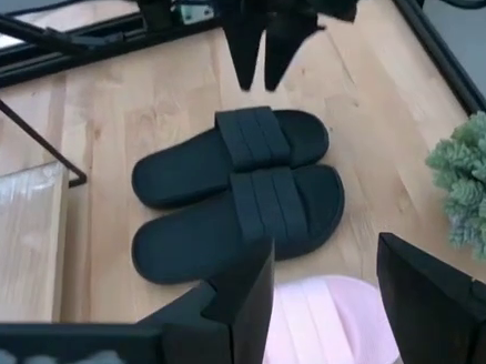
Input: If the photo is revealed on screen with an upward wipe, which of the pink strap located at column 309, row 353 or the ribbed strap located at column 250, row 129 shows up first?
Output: the pink strap
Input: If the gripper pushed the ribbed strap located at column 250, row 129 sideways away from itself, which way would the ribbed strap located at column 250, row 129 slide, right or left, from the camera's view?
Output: left
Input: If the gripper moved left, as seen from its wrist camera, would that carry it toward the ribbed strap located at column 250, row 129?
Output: yes
